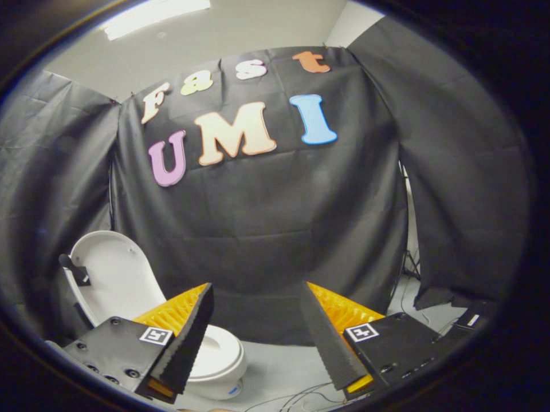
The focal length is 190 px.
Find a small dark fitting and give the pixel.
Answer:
(74, 269)

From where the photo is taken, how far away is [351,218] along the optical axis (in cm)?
74.3

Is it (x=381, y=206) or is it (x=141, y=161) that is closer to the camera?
(x=381, y=206)

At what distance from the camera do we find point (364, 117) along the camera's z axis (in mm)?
718

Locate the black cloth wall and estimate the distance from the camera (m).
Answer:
(261, 217), 0.769 m

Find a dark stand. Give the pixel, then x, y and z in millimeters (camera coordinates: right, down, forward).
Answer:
(411, 266), at (801, 383, 821)

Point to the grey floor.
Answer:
(277, 366)

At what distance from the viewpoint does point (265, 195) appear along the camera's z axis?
2.514ft

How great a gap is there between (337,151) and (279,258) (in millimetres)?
569

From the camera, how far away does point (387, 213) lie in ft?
2.366

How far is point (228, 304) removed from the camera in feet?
2.677

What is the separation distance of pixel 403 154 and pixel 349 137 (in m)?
0.327

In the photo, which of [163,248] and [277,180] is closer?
[277,180]

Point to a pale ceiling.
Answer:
(232, 34)

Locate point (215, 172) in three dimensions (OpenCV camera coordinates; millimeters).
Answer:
(-260, -173, 792)

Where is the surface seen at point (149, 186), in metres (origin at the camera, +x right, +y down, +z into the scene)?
(-0.699, -0.133, 0.879)

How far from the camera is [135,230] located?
86.2cm

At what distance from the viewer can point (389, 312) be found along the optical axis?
0.706 metres

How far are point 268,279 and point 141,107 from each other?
4.877ft

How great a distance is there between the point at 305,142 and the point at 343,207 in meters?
0.349

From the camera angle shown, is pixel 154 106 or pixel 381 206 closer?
pixel 381 206

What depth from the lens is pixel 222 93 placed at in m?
0.792

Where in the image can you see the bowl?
(223, 386)
